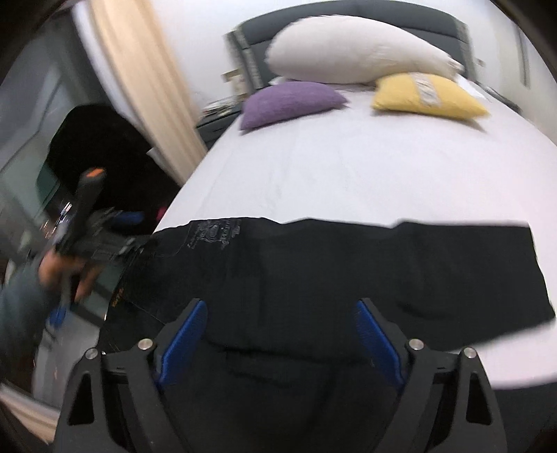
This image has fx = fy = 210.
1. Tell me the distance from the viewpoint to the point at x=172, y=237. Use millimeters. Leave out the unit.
356
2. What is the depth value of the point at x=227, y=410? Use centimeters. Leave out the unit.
16.0
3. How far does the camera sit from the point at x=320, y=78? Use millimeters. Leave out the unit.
803
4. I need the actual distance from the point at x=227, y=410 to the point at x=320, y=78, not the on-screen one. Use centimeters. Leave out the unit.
118.0
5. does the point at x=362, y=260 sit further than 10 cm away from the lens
yes
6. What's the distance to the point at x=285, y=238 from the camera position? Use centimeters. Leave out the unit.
27.4
